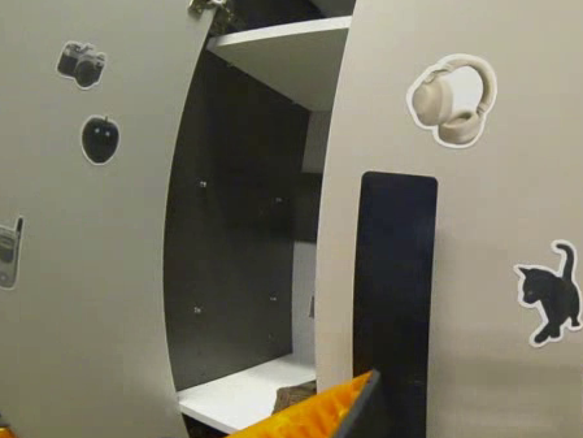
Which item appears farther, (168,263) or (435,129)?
(168,263)

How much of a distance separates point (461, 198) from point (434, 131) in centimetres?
4.6

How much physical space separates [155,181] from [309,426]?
13.53 inches

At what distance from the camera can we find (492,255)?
0.675 feet

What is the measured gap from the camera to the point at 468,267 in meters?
0.211

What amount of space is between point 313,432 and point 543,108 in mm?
219

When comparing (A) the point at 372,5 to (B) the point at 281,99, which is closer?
(A) the point at 372,5

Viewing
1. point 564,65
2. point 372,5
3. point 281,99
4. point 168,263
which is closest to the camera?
point 564,65

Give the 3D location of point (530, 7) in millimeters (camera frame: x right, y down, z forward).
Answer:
(140, -157, 200)

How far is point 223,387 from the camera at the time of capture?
19.42 inches

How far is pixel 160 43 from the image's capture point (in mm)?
375

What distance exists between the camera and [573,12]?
188mm

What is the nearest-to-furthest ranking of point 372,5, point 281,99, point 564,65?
point 564,65
point 372,5
point 281,99

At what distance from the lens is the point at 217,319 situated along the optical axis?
1.716 ft

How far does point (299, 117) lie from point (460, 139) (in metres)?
0.455

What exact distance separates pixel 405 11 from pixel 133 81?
0.264 metres

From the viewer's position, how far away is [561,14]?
0.191 m

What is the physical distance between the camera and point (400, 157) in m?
0.227

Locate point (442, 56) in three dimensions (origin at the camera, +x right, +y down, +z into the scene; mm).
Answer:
(85, -112, 221)

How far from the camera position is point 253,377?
1.788ft

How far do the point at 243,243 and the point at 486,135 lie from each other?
1.337 feet

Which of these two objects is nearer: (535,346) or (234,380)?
(535,346)

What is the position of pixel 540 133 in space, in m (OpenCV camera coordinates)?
(0.137, -0.055, 0.196)
